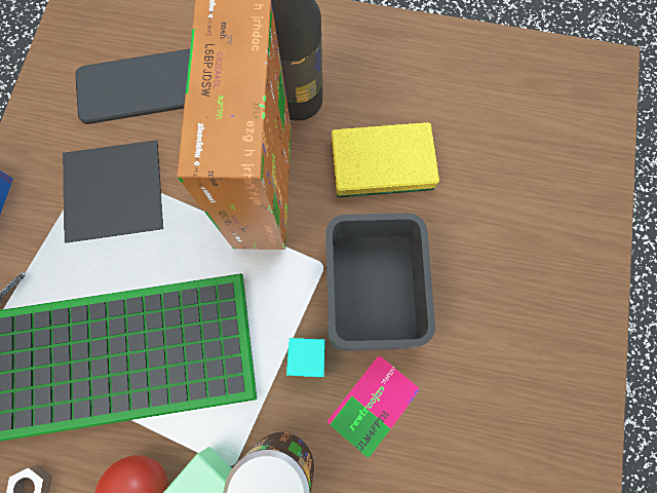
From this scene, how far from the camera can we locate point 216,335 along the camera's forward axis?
498 mm

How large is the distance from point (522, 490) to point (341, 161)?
1.247 feet

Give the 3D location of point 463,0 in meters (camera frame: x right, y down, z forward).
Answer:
(0.414, -0.754, 1.501)

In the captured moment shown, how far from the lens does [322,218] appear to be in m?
0.549

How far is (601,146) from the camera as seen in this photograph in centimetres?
57.0

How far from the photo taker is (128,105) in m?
0.575

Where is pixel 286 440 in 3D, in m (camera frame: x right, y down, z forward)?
(-0.038, 0.175, 0.443)

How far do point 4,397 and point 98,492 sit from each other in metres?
0.144

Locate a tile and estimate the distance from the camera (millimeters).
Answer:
(112, 191), 552 millimeters

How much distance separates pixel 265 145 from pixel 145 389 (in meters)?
0.287

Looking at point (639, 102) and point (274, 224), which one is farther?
point (639, 102)

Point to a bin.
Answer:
(379,282)

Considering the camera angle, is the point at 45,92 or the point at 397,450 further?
the point at 45,92

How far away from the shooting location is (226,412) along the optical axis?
0.496m

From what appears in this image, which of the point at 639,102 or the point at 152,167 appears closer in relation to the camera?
the point at 152,167

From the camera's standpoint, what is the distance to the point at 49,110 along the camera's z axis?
583mm

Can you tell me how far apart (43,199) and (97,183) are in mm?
63

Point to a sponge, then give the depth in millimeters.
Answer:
(384, 159), 540 millimeters

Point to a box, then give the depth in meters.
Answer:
(237,123), 0.349 meters

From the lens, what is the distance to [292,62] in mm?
469

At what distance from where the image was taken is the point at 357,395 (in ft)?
1.643
